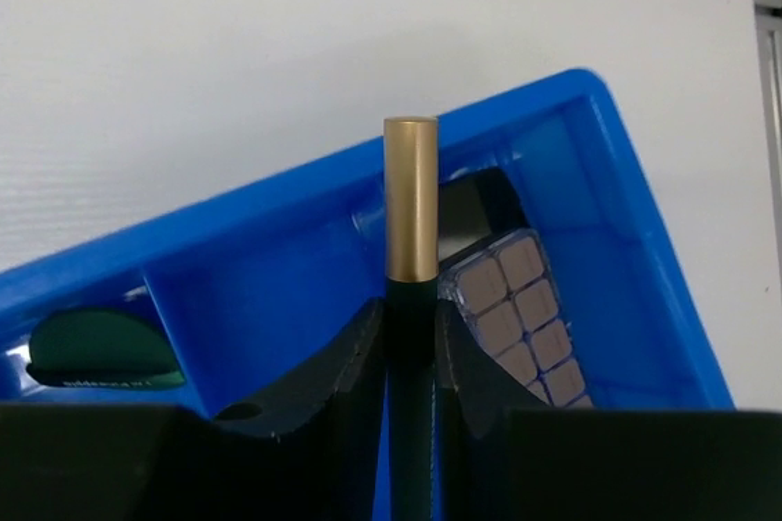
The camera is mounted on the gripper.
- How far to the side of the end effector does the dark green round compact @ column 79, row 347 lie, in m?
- Left 0.110 m
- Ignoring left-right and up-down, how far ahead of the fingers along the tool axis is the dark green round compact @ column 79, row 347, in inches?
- 0.2 in
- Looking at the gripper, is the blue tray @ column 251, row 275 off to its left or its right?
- Left
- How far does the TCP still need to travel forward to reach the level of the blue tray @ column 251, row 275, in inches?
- 2.2 in
